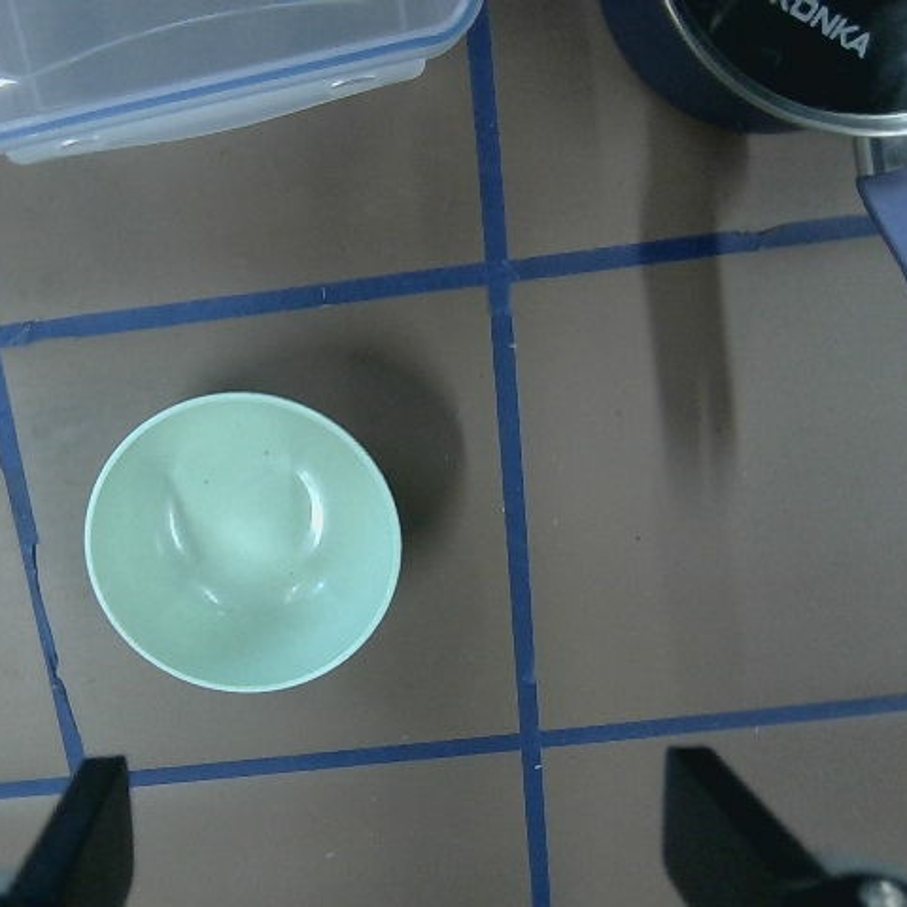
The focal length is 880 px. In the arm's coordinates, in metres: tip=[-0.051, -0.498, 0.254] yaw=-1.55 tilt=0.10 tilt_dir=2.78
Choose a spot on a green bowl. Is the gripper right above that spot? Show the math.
Green bowl: at (244, 543)
Where the gripper would land: (374, 489)
Offset right in the picture ≈ -0.063 m
Offset up in the picture ≈ -0.039 m
Picture right, in the arm's axes = (cos(yaw), sin(yaw)) = (cos(-1.55), sin(-1.55)) = (0.021, -1.000)
Picture up, in the arm's axes = (-sin(yaw), cos(yaw)) = (1.000, 0.021)
Move = offset right × picture right + offset up × picture up = -0.063 × (0.021, -1.000) + (-0.039) × (1.000, 0.021) = (-0.040, 0.062) m
Target = tip + move = (-0.051, -0.498) + (-0.040, 0.062) = (-0.091, -0.436) m
Length of the move = √((-0.040)² + 0.062²) = 0.074 m
Lined up (within 0.02 m)? 0.074 ≥ 0.02, so no
